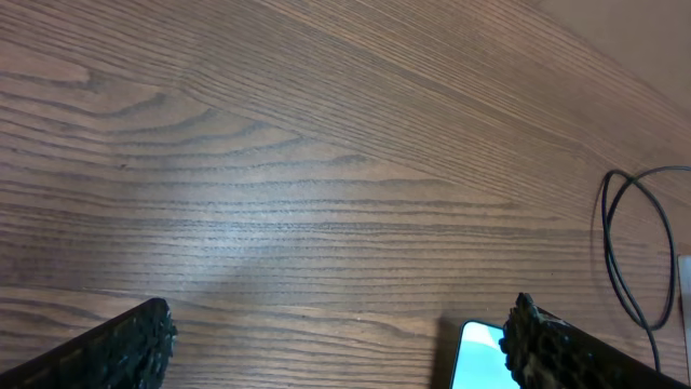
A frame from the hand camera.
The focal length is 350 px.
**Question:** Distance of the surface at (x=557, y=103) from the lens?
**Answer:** Roughly 41.8 cm

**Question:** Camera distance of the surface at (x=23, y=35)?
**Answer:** Roughly 18.9 cm

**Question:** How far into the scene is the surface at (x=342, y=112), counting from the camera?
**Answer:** Roughly 27.6 cm

